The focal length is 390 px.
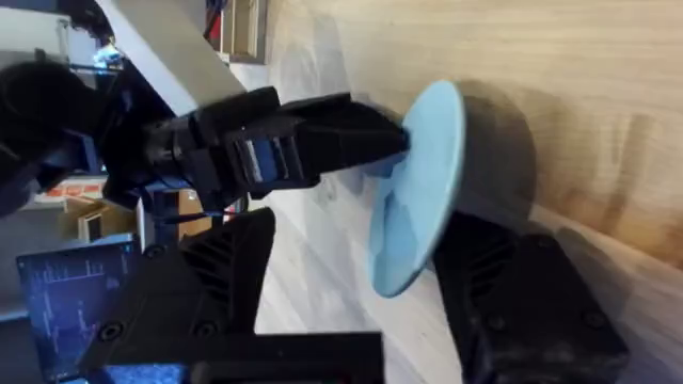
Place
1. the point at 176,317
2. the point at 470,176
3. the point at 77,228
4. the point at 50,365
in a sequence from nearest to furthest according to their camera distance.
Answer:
the point at 176,317
the point at 470,176
the point at 50,365
the point at 77,228

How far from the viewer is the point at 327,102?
0.27 m

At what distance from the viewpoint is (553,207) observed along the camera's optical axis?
0.17 metres

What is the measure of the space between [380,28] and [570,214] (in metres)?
0.18

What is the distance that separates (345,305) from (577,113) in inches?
9.36

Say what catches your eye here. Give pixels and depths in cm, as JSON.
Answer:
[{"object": "light blue plate", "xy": [422, 181], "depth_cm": 19.0}]

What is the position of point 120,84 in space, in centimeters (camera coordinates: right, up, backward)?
(-16.9, 7.6, -29.2)

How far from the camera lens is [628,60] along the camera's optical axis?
0.463ft

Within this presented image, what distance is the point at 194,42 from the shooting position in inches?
10.76

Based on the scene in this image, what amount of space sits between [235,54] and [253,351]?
0.43 m

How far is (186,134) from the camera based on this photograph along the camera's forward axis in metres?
0.23

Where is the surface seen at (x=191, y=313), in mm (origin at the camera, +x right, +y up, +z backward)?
(-48, -40, -122)

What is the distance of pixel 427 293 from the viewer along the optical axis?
240 mm

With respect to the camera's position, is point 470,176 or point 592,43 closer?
point 592,43

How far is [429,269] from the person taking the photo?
0.781ft

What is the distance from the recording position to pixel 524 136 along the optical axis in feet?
0.58

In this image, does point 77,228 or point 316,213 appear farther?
point 77,228

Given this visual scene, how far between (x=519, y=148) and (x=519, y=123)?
0.47 inches
